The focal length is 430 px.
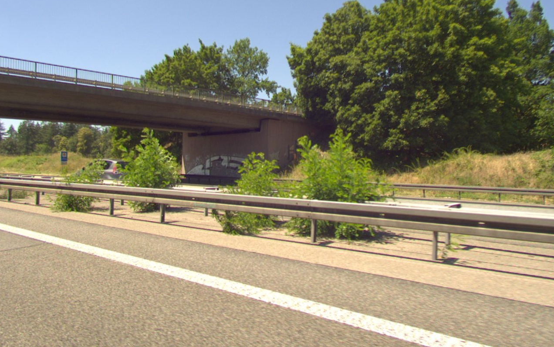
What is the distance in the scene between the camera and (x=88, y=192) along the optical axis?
36.1ft

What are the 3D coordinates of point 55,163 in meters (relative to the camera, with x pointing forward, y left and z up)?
(62.93, 32.93, 1.44)

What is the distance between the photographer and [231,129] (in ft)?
144

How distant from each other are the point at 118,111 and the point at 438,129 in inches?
971

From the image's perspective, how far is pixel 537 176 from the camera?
2571 cm

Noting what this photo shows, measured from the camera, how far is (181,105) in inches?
1279

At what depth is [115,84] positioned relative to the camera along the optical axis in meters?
28.9

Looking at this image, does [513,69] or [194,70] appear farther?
[194,70]

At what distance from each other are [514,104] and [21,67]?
36.2m

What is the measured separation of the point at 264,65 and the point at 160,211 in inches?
1989

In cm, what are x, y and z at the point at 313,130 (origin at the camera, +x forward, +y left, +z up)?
(4587, -377, 445)

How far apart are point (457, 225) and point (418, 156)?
34578mm

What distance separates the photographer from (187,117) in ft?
116

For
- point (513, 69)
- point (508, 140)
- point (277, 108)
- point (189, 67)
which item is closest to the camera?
point (513, 69)

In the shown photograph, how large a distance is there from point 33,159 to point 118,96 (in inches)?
1988

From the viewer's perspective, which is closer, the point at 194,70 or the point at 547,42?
the point at 547,42

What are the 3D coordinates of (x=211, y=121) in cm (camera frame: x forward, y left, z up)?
(3724, 571, 433)

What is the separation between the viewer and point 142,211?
11834 mm

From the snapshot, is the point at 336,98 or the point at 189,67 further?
the point at 189,67

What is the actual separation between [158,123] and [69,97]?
1375 centimetres

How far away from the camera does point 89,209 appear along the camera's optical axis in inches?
491

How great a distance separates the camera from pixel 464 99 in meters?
35.0

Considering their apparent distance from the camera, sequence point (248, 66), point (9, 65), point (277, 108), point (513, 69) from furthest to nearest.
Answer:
point (248, 66), point (277, 108), point (513, 69), point (9, 65)
